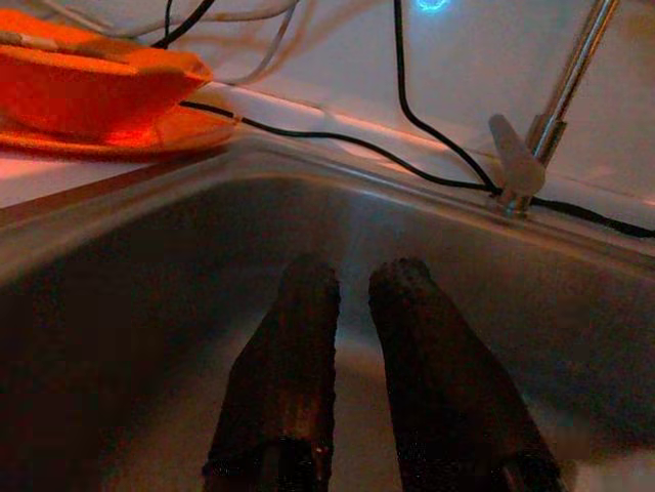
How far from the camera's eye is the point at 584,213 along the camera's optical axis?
0.40 m

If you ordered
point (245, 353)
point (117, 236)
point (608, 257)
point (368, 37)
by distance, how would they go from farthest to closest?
point (368, 37) > point (608, 257) > point (117, 236) > point (245, 353)

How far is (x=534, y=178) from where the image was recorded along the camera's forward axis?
0.33 m

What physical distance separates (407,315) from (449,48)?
381mm

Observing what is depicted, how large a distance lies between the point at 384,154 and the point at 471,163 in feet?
0.28

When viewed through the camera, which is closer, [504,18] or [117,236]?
[117,236]

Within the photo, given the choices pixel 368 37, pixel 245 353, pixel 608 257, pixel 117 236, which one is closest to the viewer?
pixel 245 353

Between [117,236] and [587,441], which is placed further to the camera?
[587,441]

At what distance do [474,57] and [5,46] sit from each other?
0.36 m

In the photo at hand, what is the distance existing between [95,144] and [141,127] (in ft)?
0.11

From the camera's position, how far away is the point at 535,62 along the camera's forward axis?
371 millimetres

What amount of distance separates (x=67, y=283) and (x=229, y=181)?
0.14 m

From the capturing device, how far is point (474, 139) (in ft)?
1.33

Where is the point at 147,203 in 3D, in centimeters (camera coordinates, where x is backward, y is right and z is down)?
(-23.0, -10.1, -2.2)

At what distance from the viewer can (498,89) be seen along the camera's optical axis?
385 millimetres

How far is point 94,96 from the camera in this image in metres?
0.24

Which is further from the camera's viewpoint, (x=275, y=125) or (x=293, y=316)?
(x=275, y=125)

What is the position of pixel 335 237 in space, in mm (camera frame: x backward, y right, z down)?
(-363, 7, -4)

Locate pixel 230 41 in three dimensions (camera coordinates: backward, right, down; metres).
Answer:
(-0.432, -0.102, -0.212)

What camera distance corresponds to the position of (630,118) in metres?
0.37

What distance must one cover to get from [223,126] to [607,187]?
14.54 inches

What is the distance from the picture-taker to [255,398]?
61 millimetres

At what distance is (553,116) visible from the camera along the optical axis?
0.34 m
